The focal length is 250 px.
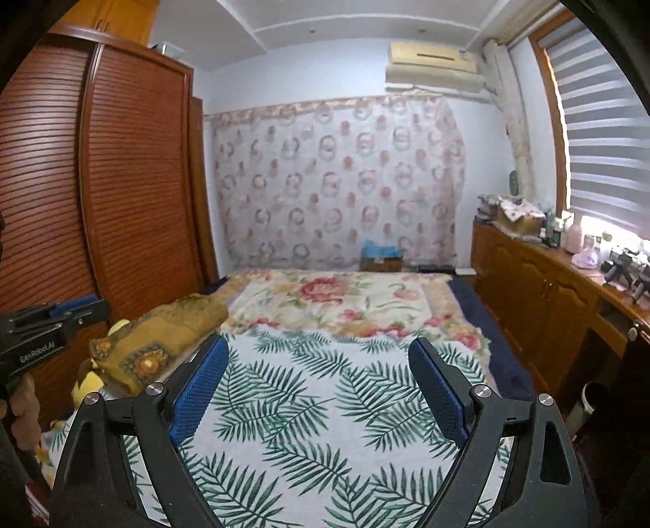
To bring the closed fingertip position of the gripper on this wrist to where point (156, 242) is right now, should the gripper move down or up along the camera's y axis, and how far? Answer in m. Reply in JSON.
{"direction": "up", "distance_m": 0.167}

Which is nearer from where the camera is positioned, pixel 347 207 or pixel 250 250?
pixel 347 207

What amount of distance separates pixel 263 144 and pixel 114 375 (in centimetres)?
216.6

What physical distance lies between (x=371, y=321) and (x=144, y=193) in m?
1.198

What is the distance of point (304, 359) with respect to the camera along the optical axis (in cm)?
43.4

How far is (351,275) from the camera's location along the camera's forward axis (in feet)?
4.971

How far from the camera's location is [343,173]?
2.019 meters

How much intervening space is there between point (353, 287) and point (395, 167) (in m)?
1.199

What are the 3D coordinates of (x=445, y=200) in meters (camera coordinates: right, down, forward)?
(1.100, -0.596, 1.899)

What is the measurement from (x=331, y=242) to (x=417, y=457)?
6.710ft

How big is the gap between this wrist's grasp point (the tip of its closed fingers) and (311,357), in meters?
0.335

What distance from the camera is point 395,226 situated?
208.0 cm

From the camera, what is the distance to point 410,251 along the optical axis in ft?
6.895

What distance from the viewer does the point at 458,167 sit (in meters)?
1.797

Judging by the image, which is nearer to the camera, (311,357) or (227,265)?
(311,357)

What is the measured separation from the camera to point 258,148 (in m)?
2.040

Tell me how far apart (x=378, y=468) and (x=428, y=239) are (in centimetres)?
208.3

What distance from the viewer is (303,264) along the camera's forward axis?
232.0cm

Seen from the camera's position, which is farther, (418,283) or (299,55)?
(299,55)

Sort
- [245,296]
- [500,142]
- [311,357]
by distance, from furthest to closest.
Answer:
1. [500,142]
2. [245,296]
3. [311,357]

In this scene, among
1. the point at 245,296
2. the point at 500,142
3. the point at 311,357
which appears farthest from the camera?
the point at 500,142

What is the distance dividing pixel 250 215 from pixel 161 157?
1258 millimetres

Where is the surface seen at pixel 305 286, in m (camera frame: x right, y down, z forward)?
(-0.069, 0.096, 1.434)

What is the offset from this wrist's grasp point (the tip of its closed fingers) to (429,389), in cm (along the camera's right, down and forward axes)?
(4.6, 1.5, -3.9)

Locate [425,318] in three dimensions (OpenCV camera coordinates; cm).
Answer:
(47.0, 21.6, 101.4)

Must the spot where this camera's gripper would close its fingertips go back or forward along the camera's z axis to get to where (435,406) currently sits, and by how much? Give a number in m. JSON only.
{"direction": "back", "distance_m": 0.047}

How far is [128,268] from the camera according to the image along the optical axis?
862mm
